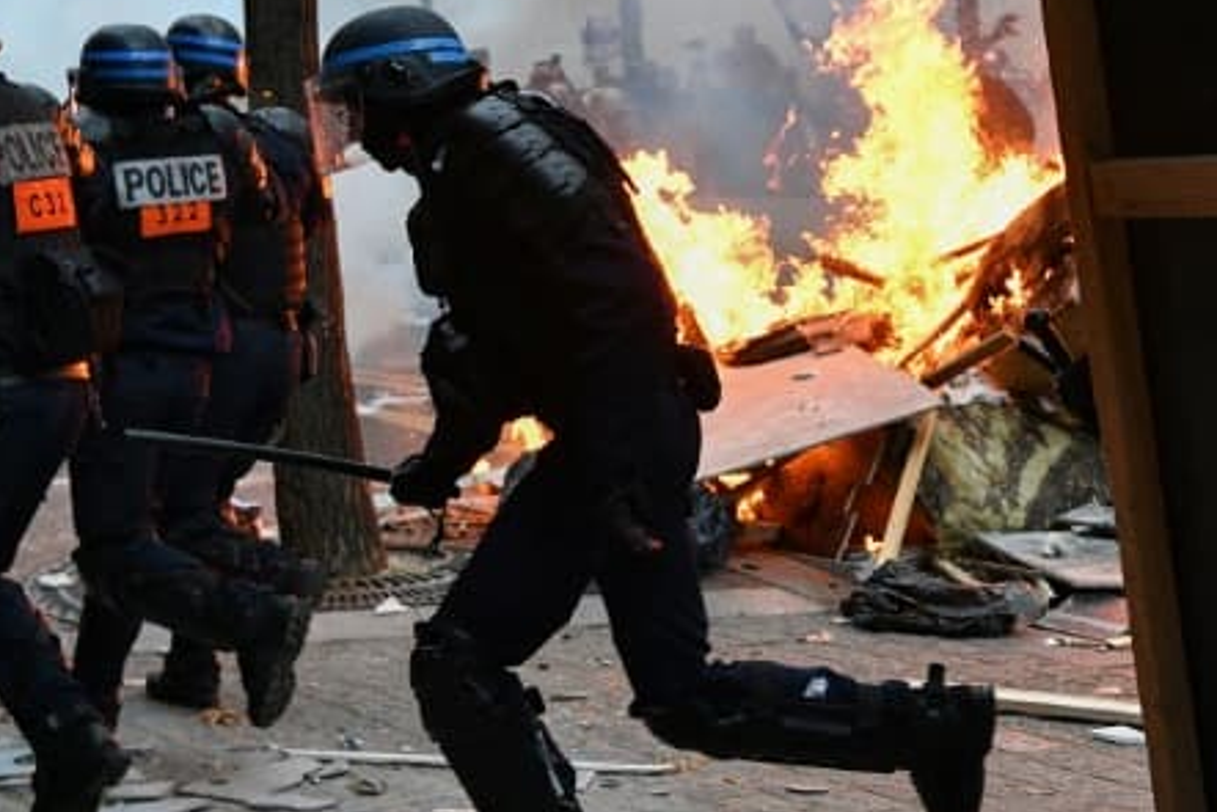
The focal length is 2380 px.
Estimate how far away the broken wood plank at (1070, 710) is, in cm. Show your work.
Endpoints: (995, 701), (1142, 715)
Actual size ~ 38.3 cm
Apparent size = sqrt((1142 - 995)**2 + (715 - 701)**2) = 148 px
Distance from the camera = focal length * actual size / apparent size = 2380 * 38.3 / 148 = 615.9 cm
